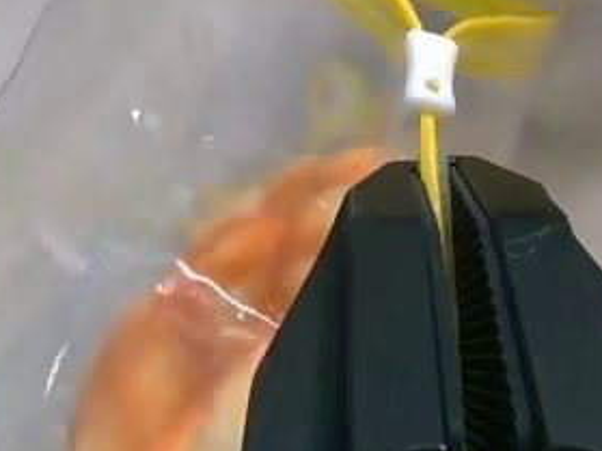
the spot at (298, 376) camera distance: 6.8 cm.
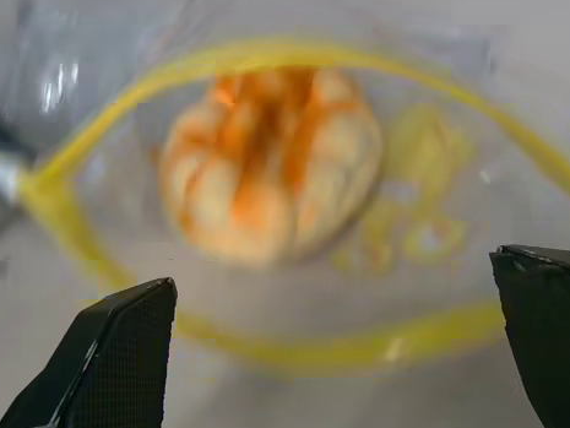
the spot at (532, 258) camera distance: 8.3 cm.
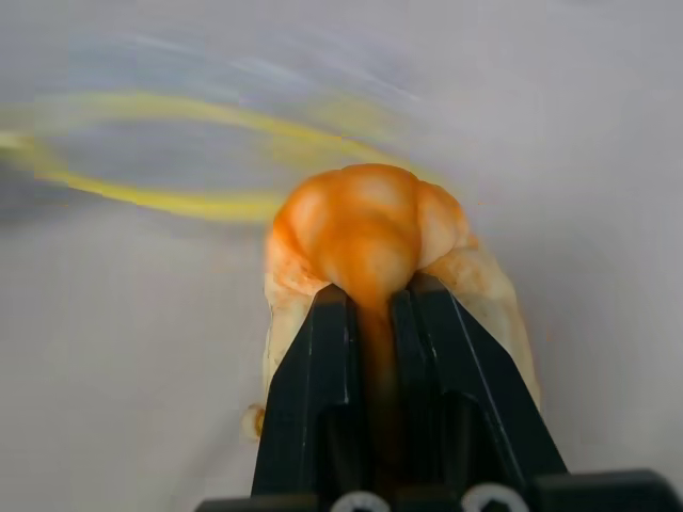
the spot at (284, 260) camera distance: 9.7 cm.
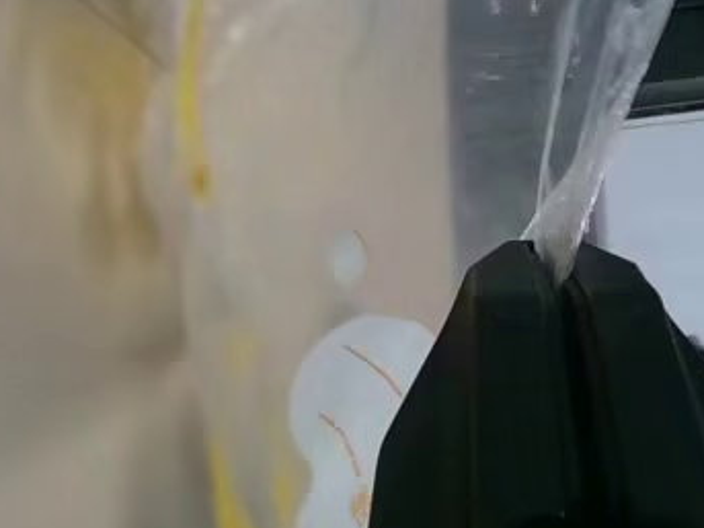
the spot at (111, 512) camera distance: 21.7 cm.
